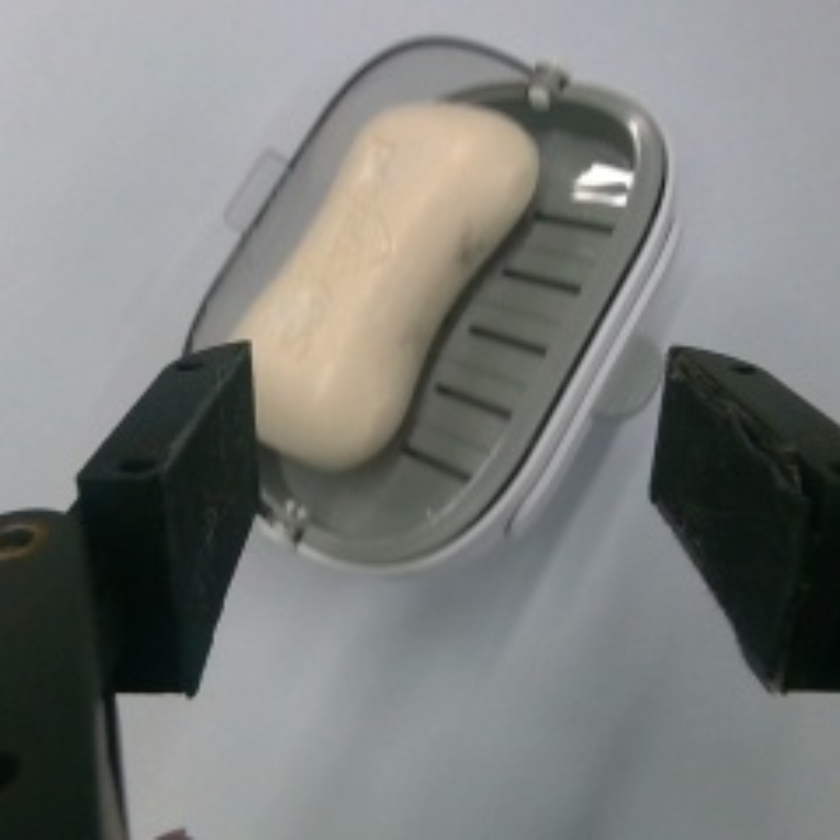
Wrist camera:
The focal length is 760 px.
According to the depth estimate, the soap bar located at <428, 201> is 17.1 cm from the camera.
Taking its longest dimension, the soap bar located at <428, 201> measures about 9.0 cm.
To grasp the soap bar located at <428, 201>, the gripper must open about 3.9 cm.
